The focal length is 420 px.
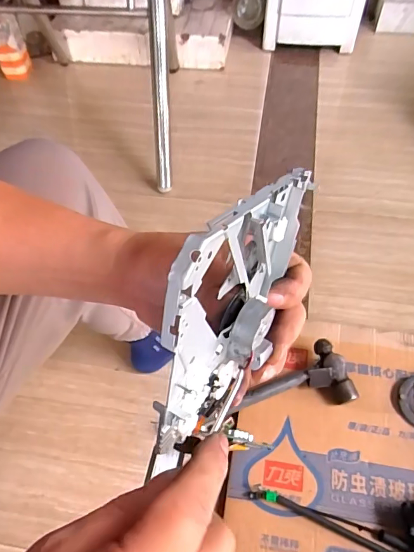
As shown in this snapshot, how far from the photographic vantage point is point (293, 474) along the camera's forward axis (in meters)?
0.651

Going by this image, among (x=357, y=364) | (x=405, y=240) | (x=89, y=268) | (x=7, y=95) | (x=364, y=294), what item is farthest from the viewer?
(x=7, y=95)

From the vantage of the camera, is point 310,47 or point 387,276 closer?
point 387,276

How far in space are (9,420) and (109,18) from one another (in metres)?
1.213

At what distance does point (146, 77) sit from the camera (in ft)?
4.763

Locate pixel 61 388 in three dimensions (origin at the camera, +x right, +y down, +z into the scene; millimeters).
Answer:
(-279, 219, 775)

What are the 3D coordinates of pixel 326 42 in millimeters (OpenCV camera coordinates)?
(390, -744, 1536)

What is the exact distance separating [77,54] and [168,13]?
0.328 meters

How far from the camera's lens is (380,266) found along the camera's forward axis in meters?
0.952

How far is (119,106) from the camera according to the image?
1398 millimetres

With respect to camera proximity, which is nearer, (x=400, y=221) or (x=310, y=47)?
(x=400, y=221)

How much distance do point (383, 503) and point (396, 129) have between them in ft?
3.465

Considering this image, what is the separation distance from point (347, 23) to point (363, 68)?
142mm

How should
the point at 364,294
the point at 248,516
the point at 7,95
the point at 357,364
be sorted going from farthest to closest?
the point at 7,95 > the point at 364,294 > the point at 357,364 > the point at 248,516

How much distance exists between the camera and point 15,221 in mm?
301

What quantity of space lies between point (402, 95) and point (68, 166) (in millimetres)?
1322

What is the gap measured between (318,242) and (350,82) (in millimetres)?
720

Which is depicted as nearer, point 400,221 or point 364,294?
point 364,294

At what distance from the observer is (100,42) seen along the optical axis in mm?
1447

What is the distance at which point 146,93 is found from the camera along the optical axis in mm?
1388

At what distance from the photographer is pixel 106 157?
1213mm

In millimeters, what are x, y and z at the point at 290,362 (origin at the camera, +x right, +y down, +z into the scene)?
(157, 167, 779)

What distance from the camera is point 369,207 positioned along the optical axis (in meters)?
1.078
